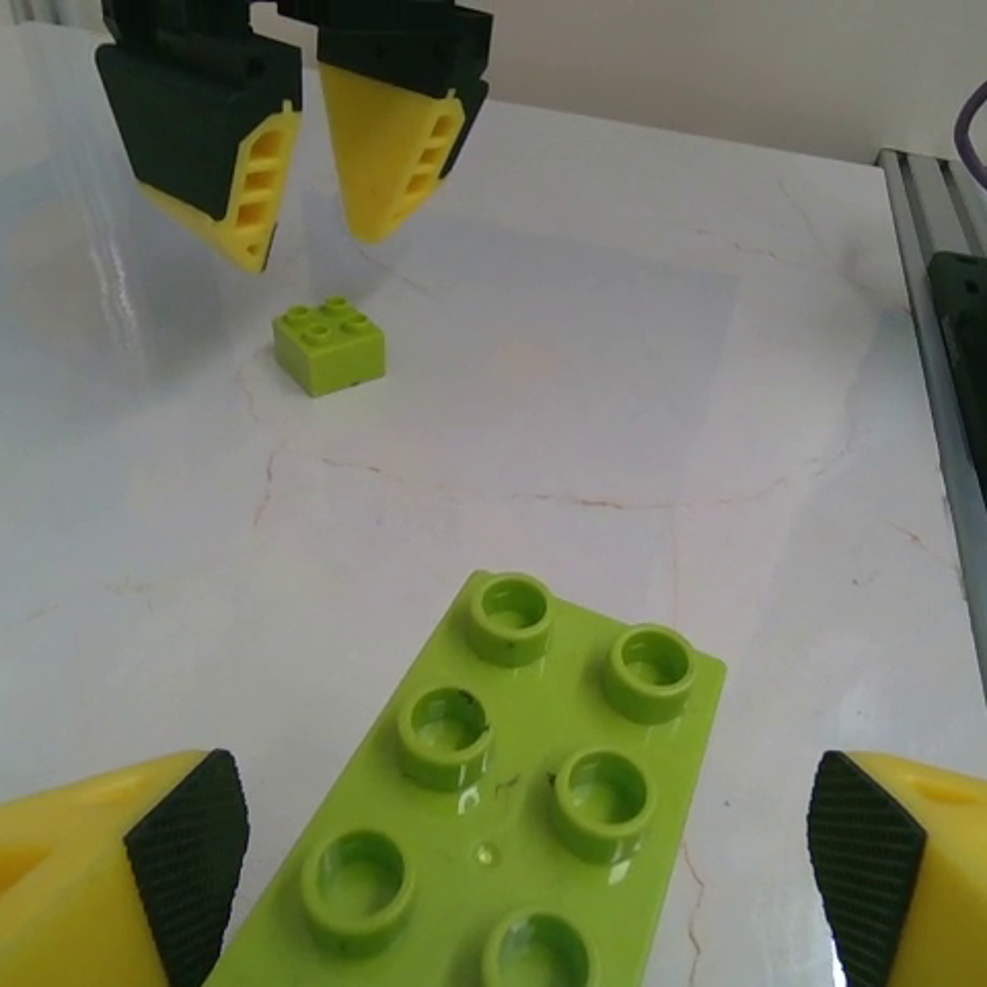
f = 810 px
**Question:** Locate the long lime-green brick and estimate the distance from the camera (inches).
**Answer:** [566, 722], 3 inches

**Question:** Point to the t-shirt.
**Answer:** I don't see any t-shirt in this image.

